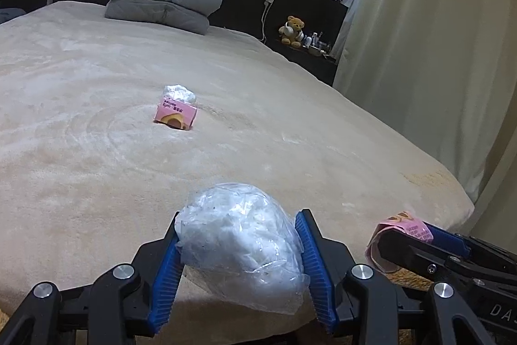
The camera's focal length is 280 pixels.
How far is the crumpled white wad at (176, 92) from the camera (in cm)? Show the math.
True span ≈ 6.0 cm
Endpoints: (164, 89), (196, 97)
Span in the image = √((196 − 164)² + (97 − 89)²) = 33 px
Distance from the camera = focal length × true span ÷ span in the image = 280 × 6.0 ÷ 33 = 50.9 cm
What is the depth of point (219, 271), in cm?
9.0
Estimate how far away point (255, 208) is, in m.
0.101
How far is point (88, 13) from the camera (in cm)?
127.1
